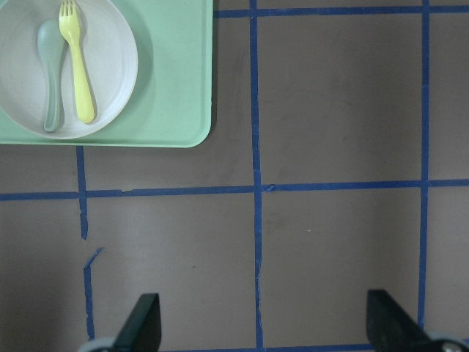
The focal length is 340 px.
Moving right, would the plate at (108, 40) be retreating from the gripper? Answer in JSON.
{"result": false}
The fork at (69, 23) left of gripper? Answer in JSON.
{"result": true}
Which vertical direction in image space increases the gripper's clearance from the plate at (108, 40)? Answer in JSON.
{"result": "down"}
